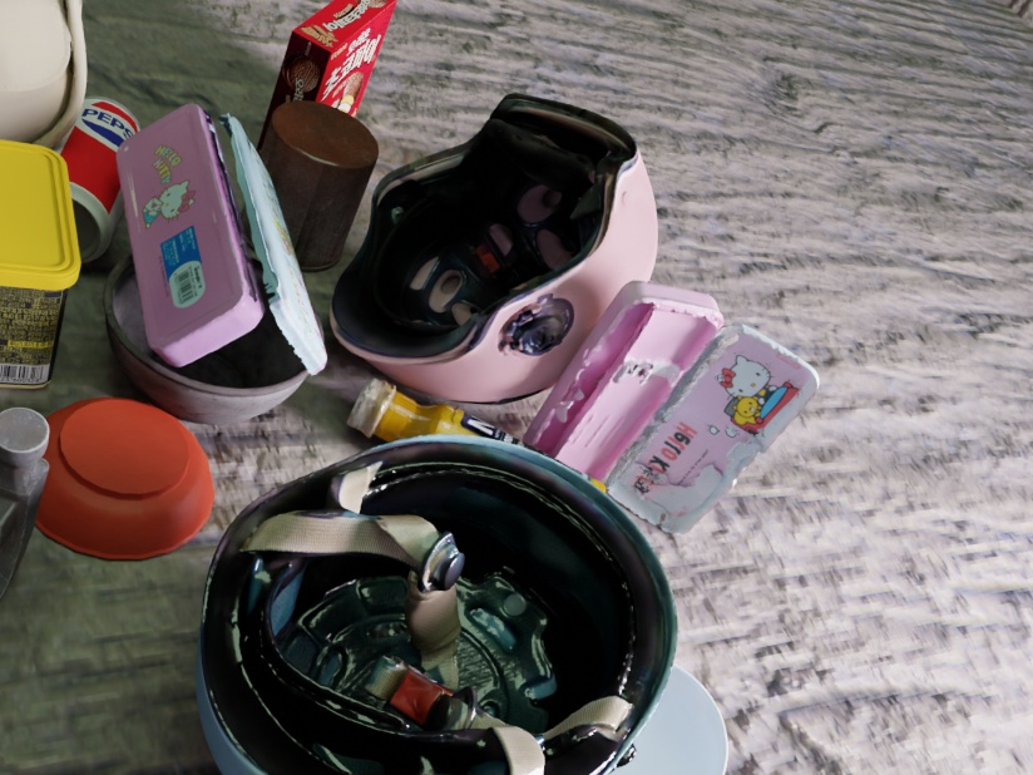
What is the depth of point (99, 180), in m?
0.813
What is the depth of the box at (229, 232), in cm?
77.4
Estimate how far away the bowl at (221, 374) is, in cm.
78.0
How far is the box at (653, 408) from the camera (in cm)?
81.5
